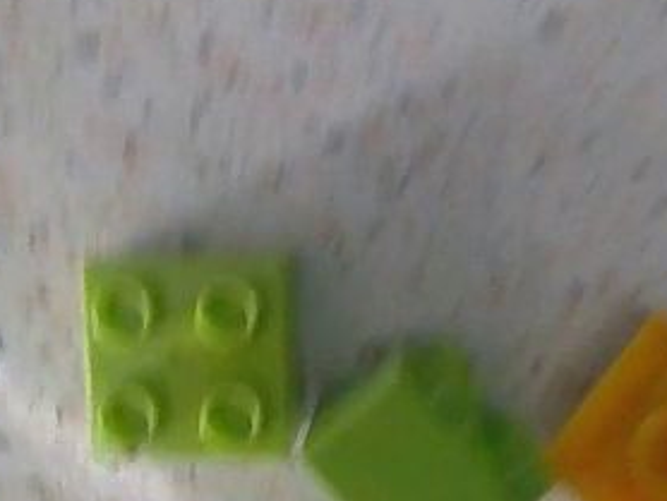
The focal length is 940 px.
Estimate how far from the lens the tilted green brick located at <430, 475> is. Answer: That's 13.3 cm.
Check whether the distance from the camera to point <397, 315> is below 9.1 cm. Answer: no
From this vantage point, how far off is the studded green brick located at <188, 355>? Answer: It's 14.3 cm away.
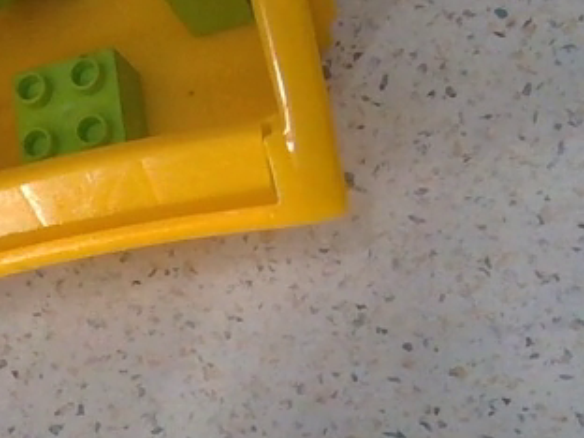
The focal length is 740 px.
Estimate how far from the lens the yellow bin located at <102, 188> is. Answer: That's 17.1 cm.
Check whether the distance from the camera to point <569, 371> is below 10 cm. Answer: no
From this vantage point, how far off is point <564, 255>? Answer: It's 18.7 cm away.
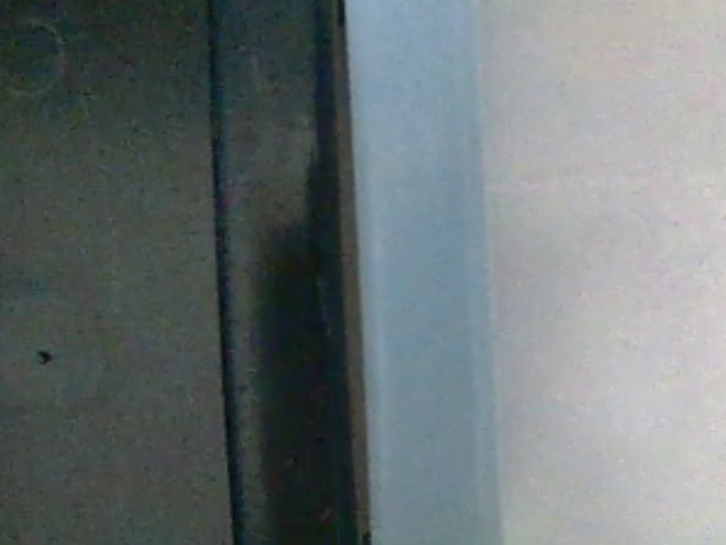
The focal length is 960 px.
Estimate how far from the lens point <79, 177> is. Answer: That's 15.7 cm.
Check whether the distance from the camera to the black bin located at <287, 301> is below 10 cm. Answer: yes
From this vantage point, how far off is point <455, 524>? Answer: It's 7.0 cm away.
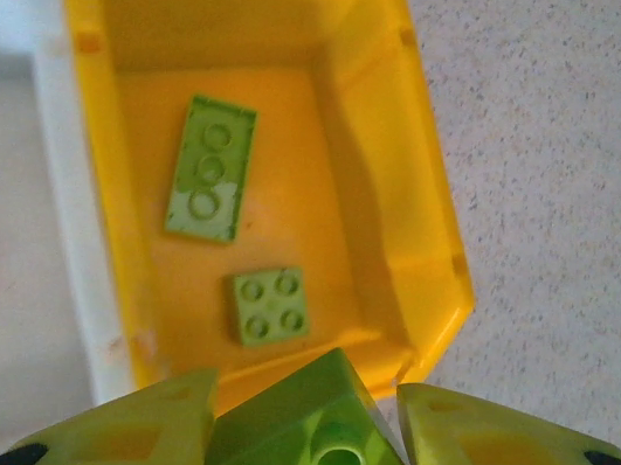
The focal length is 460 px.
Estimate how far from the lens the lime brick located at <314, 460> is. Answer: That's 7.5 cm.
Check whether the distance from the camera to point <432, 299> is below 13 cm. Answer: no
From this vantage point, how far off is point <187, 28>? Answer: It's 17.9 cm away.
